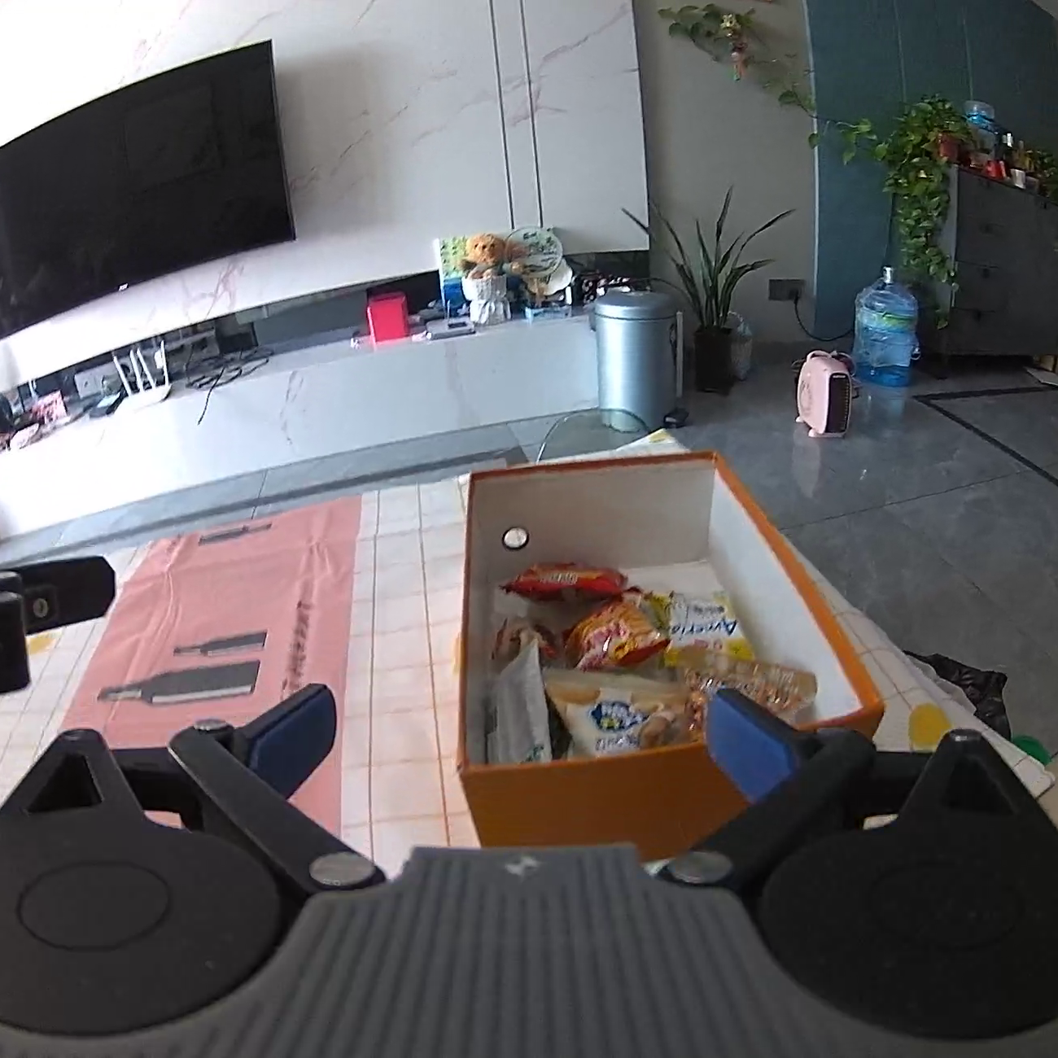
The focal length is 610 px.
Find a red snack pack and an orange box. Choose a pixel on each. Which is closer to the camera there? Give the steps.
Red snack pack: at (543, 582), depth: about 46.5 cm
Orange box: at (675, 523), depth: about 53.9 cm
Depths: 46.5 < 53.9
Closer to the camera: red snack pack
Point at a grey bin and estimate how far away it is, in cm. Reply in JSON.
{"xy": [638, 325], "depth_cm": 165.4}
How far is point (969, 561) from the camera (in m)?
1.16
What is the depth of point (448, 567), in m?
0.59
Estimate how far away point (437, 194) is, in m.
1.74
